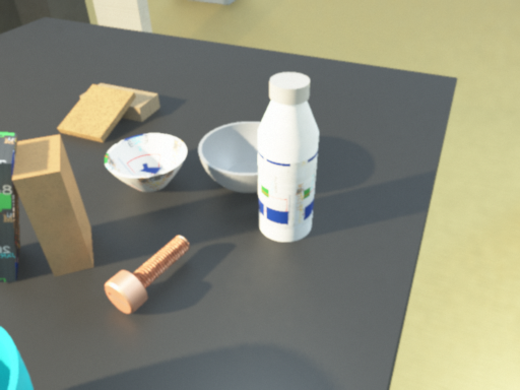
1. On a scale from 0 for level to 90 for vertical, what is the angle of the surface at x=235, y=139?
66°
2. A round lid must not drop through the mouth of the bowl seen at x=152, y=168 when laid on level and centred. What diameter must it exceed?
77 mm
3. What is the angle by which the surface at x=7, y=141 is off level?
16°
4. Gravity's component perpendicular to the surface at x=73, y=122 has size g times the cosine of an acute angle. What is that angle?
18°
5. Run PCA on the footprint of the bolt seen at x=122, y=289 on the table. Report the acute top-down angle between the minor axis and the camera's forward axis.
56°
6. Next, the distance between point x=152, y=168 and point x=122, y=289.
192 mm
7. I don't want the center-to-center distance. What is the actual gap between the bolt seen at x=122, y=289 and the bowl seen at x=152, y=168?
76 mm
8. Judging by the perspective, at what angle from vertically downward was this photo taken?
52°
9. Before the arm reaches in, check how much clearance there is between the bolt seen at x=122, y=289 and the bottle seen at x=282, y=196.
70 mm
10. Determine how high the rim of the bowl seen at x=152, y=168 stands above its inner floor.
29 mm
